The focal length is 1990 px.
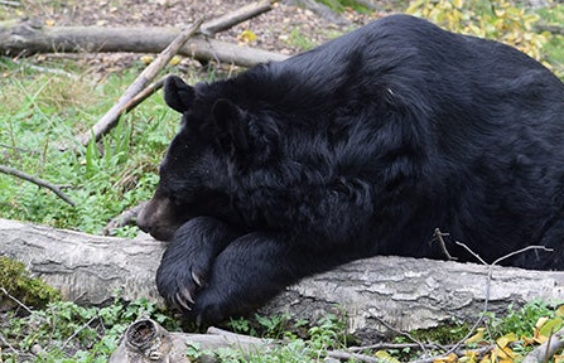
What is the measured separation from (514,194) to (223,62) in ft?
23.2

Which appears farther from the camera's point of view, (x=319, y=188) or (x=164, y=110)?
(x=164, y=110)

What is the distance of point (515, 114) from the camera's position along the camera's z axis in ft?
36.8

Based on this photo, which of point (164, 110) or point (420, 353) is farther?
point (164, 110)

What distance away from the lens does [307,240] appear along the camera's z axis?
32.9 ft

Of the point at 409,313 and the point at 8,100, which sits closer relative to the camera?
the point at 409,313

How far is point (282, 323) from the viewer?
9.97 m

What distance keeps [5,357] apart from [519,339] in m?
2.38

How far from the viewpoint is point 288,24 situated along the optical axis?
21.0 m

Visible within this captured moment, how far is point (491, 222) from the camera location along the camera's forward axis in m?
11.1

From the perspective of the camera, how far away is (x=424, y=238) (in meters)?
10.9

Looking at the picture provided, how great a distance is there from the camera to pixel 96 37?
1794 centimetres

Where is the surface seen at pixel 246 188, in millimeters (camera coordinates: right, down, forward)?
(-184, 36, 10353)

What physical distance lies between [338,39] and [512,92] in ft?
3.56

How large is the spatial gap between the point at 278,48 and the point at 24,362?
36.8 feet

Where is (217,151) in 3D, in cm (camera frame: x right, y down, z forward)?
(-34, -16, 1058)

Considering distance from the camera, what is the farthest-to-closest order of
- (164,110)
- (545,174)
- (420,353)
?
1. (164,110)
2. (545,174)
3. (420,353)

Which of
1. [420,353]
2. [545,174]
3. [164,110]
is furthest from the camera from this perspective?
[164,110]

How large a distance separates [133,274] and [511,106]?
248cm

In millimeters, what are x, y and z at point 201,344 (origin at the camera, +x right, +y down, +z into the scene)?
(-344, 697, 8505)

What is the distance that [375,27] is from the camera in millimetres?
10934

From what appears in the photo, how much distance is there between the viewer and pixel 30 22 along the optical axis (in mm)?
18043

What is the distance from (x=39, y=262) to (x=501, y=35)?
1083cm
